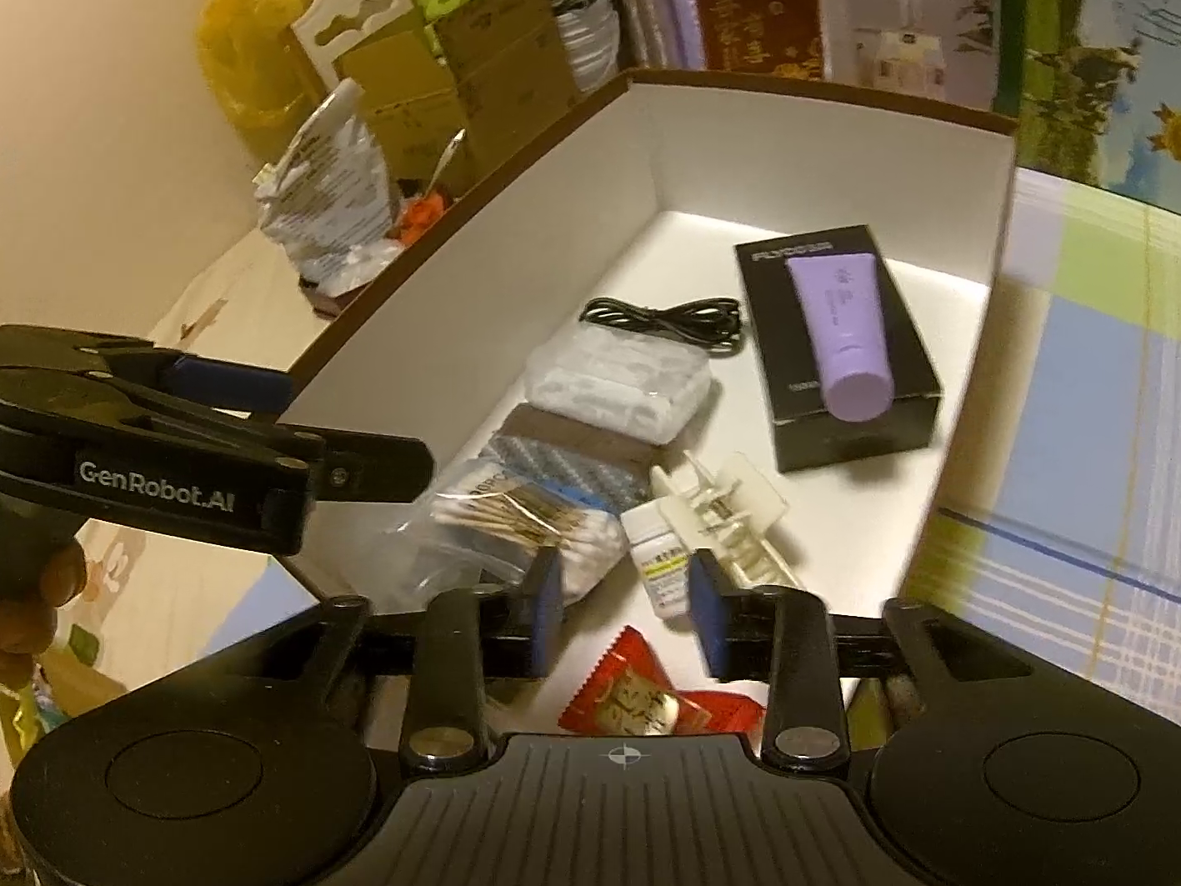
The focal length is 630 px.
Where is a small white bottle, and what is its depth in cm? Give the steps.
Position in the image: (659, 553)
Edge pixels: (640, 506), (684, 614)
Span in the image = sqrt((684 - 640)^2 + (614 - 506)^2) = 117 px
Real span: about 4.7 cm
Depth = focal length * real span / span in the image = 630 * 4.7 / 117 = 25.3 cm
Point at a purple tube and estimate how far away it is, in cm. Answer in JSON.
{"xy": [835, 286], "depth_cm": 26.8}
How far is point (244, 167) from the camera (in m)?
1.25
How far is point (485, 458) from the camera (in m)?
0.30
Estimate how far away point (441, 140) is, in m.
0.99
